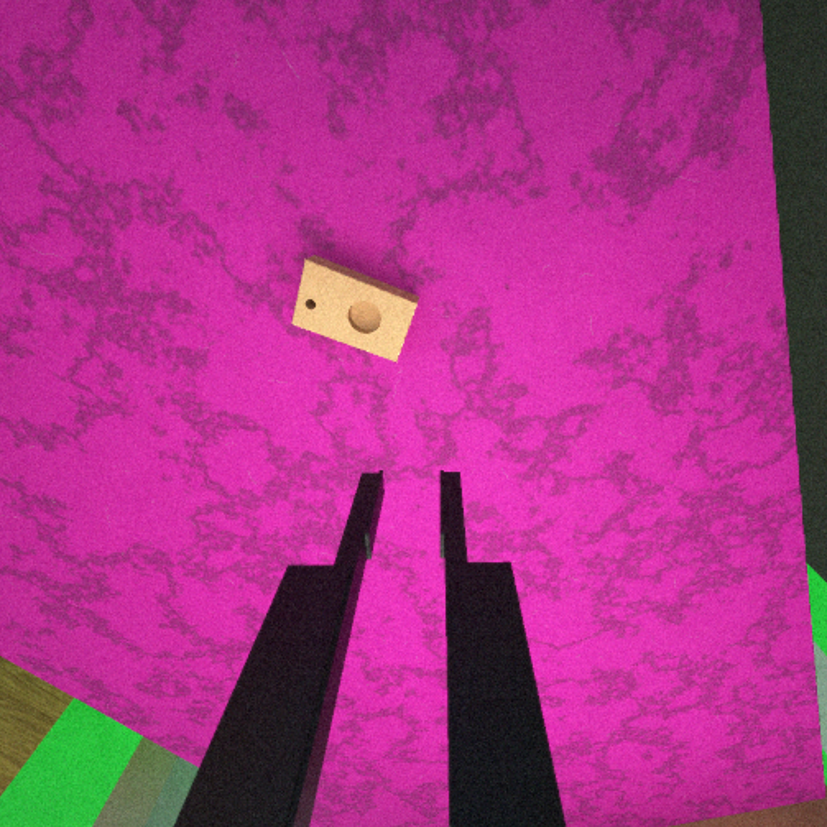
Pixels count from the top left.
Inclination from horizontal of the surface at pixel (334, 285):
0°
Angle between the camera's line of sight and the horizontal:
61°
